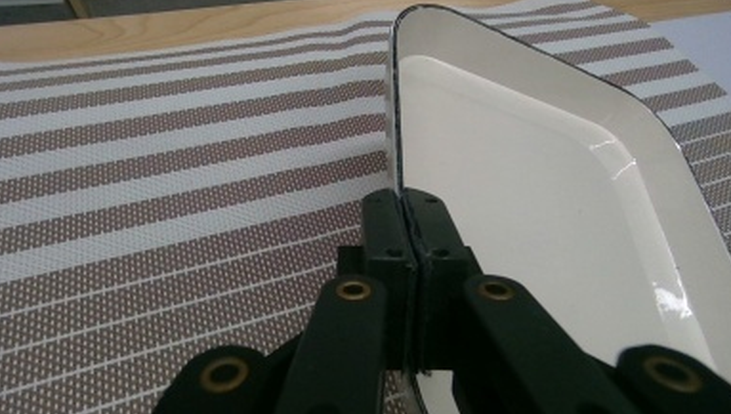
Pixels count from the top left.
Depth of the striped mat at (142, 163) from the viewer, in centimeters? about 17.2 cm
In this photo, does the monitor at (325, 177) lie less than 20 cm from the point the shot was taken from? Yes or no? monitor not visible
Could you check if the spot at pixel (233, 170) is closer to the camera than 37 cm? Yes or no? yes
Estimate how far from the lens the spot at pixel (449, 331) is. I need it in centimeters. about 7.6 cm
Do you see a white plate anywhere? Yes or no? yes
